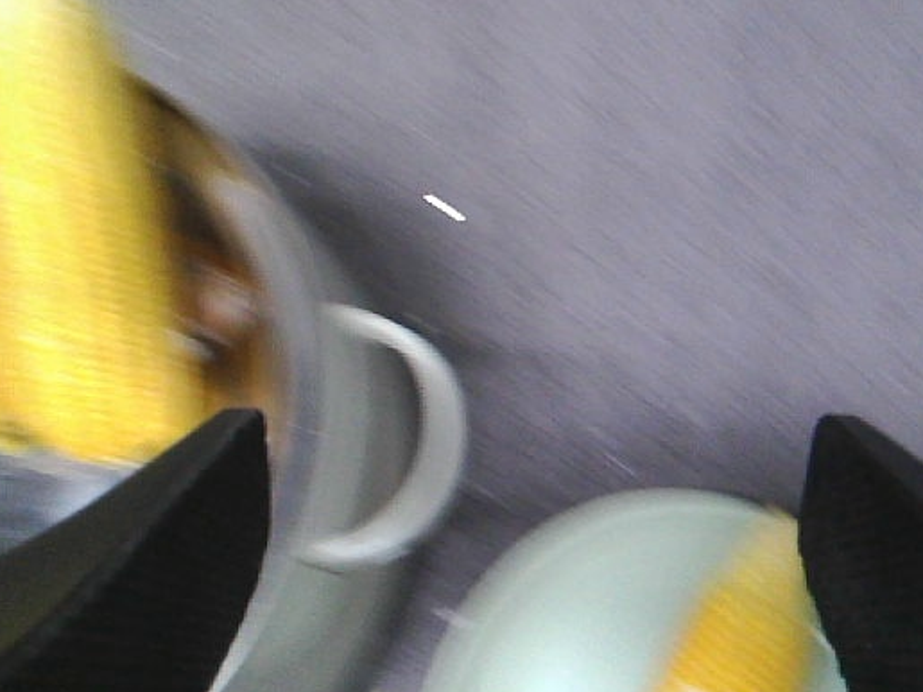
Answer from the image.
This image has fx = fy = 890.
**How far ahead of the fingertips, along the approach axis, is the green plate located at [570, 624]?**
That'd be 0.161 metres.

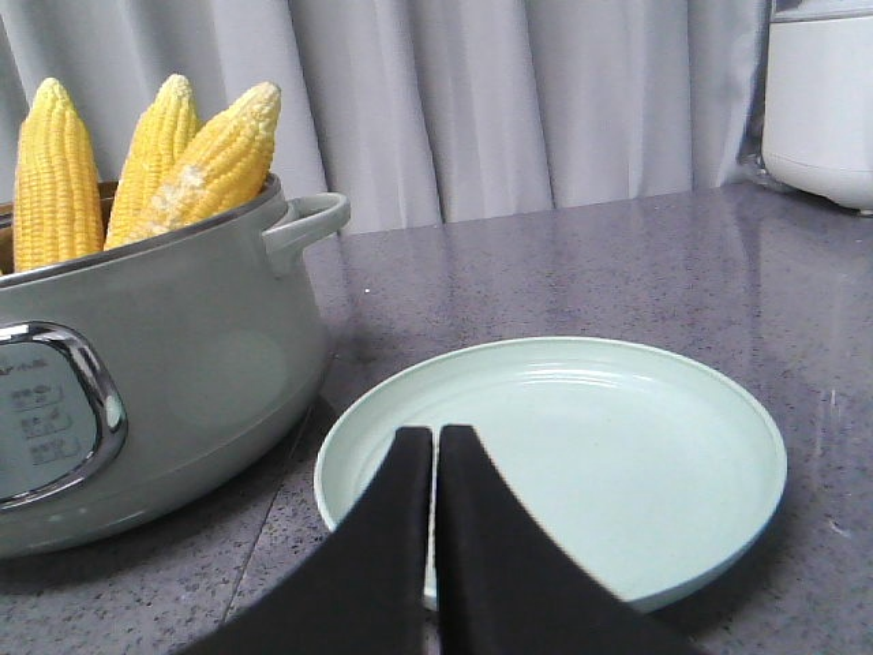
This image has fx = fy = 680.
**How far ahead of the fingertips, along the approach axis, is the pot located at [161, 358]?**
That'd be 0.160 metres.

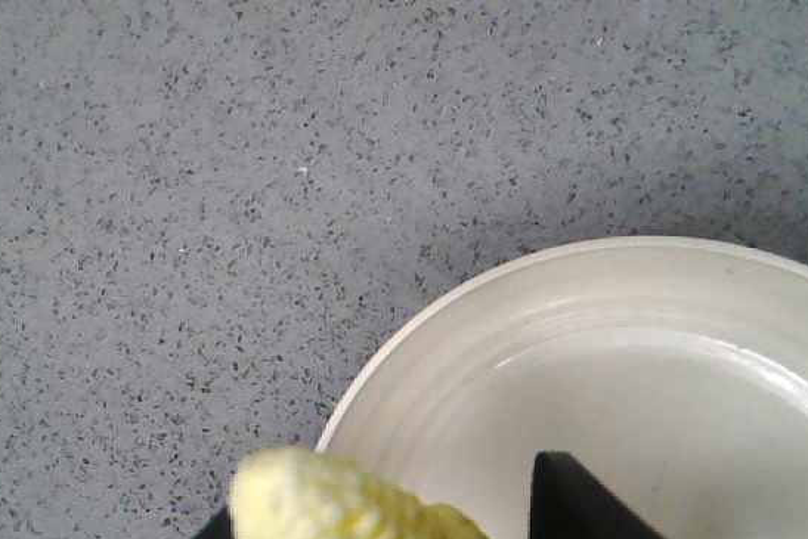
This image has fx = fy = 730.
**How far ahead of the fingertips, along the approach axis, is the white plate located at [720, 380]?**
That'd be 0.087 metres.

